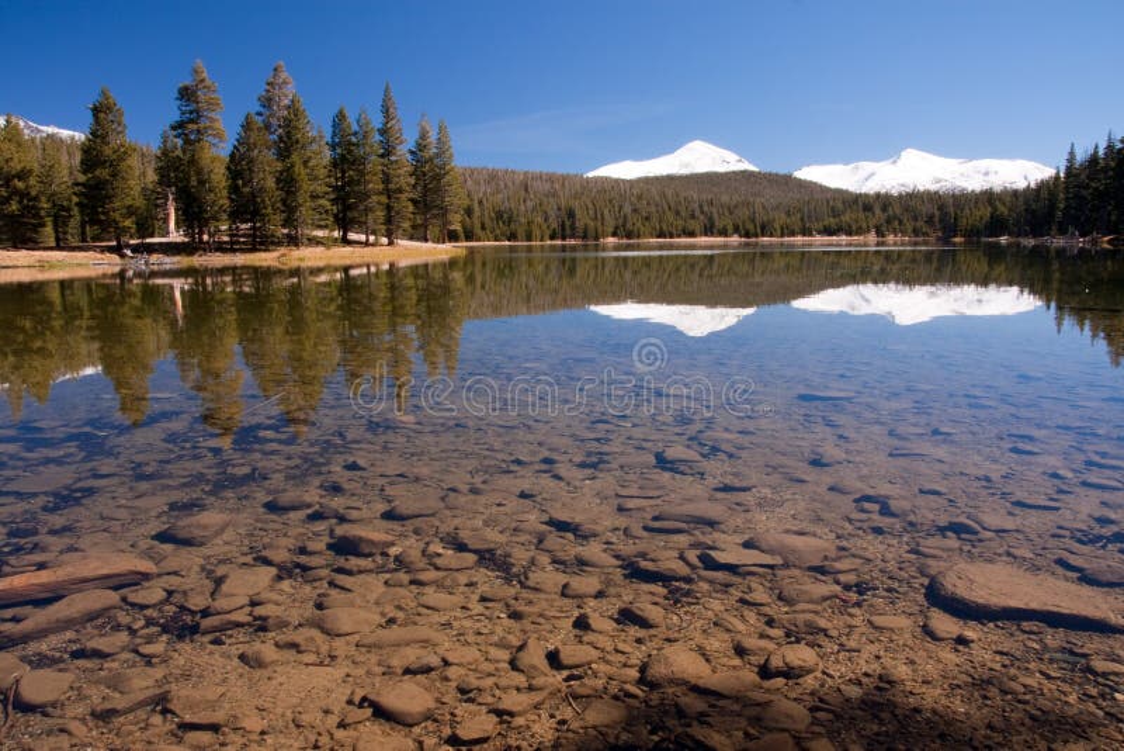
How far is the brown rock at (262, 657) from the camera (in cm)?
417.2
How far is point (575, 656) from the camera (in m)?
4.160
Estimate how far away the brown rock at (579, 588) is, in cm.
497.7
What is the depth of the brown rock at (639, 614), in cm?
460.5
